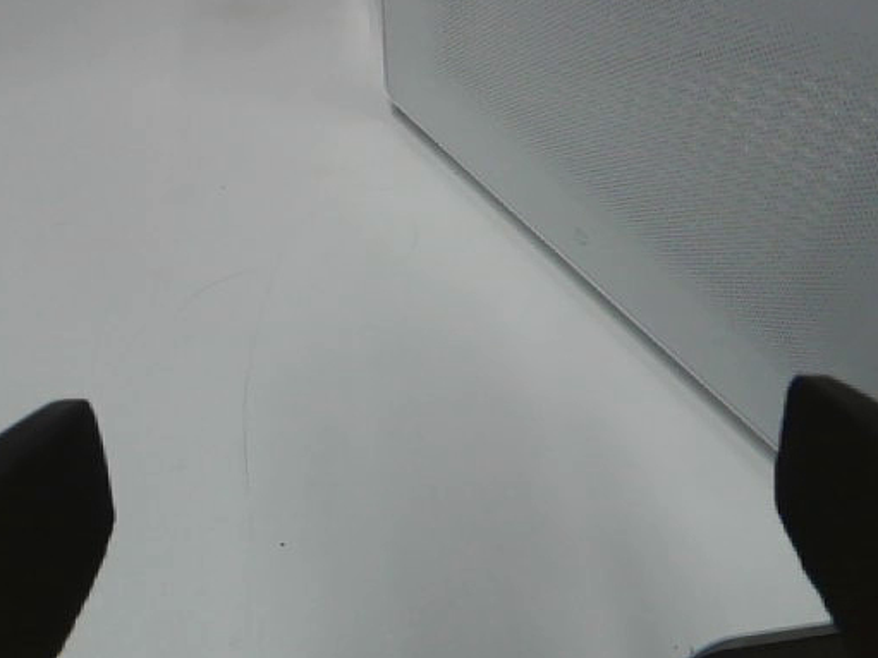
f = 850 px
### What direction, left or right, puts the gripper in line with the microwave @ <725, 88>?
right

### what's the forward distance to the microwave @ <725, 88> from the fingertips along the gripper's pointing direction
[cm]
around 20.6 centimetres

